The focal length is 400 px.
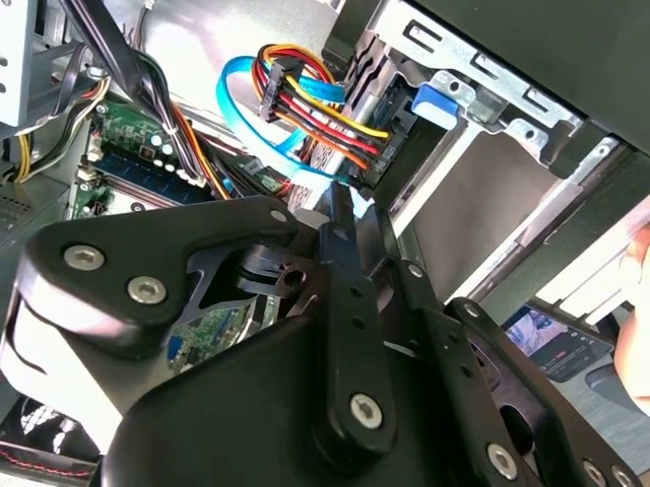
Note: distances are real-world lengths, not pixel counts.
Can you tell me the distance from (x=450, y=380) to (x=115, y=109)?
1.002 feet

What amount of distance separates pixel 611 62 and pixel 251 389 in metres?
0.141

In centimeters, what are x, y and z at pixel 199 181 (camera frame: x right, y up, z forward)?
(-9.2, 4.4, 29.8)

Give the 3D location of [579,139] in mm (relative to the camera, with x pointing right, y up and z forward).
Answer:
(91, 36, 142)

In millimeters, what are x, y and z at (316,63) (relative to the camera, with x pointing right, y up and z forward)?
(-4, 84, 190)

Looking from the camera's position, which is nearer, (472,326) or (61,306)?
(61,306)

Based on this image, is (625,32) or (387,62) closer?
(625,32)

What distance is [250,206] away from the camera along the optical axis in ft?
0.349

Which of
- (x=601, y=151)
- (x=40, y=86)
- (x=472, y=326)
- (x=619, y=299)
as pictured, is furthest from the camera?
(x=619, y=299)

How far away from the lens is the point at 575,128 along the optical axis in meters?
0.141

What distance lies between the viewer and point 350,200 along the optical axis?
0.451ft

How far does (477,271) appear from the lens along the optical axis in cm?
17.8

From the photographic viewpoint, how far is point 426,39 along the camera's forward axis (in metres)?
0.124

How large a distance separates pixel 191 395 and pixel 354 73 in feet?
0.634

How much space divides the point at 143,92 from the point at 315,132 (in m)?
0.126

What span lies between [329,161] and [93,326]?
0.427 feet

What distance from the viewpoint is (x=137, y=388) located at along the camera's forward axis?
0.065 meters

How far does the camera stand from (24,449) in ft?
0.976

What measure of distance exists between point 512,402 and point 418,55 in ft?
0.344

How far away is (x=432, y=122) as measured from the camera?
155mm

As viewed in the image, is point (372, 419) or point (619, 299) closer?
point (372, 419)

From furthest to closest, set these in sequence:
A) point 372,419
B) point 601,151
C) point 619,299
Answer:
point 619,299, point 601,151, point 372,419

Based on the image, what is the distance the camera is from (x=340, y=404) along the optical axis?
0.207 feet
